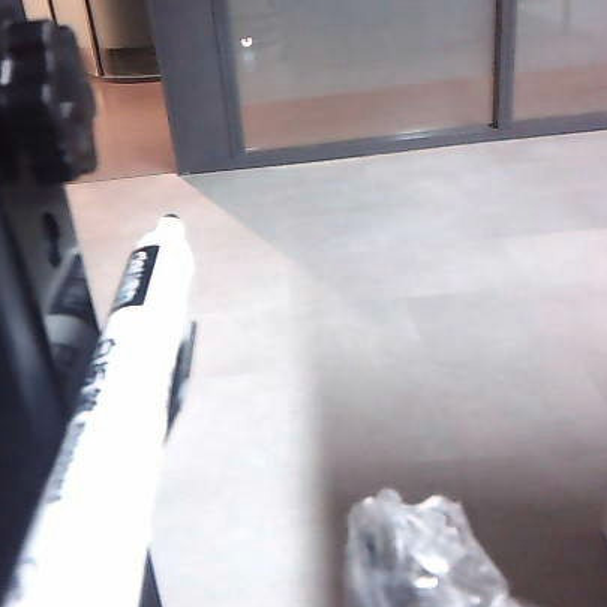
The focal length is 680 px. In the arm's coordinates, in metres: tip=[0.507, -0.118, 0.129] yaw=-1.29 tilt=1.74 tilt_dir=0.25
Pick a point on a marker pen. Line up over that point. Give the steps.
Marker pen: pixel (122, 382)
Going straight down, the gripper lands at: (148, 538)
Offset right in the picture ≈ -0.004 m
Offset up in the picture ≈ 0.019 m
Picture right, in the arm's axes = (cos(yaw), sin(yaw)) = (cos(-1.29), sin(-1.29)) = (0.277, -0.961)
Picture up, in the arm's axes = (-sin(yaw), cos(yaw)) = (0.961, 0.277)
Move = offset right × picture right + offset up × picture up = -0.004 × (0.277, -0.961) + 0.019 × (0.961, 0.277) = (0.017, 0.009) m
Target = tip + move = (0.507, -0.118) + (0.017, 0.009) = (0.524, -0.109) m
Distance to move = √(0.017² + 0.009²) = 0.019 m
Lined up before the move (within 0.02 m)? 0.019 < 0.02, so yes
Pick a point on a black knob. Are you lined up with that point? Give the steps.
Black knob: pixel (32, 87)
Going straight down, the gripper lands at: (148, 538)
Offset right in the picture ≈ -0.006 m
Offset up in the picture ≈ 0.015 m
Picture right, in the arm's axes = (cos(yaw), sin(yaw)) = (cos(-1.29), sin(-1.29)) = (0.277, -0.961)
Picture up, in the arm's axes = (-sin(yaw), cos(yaw)) = (0.961, 0.277)
Move = offset right × picture right + offset up × picture up = -0.006 × (0.277, -0.961) + 0.015 × (0.961, 0.277) = (0.013, 0.010) m
Target = tip + move = (0.507, -0.118) + (0.013, 0.010) = (0.520, -0.108) m
Distance to move = √(0.013² + 0.010²) = 0.016 m
Lined up (within 0.02 m)? 0.016 < 0.02, so yes
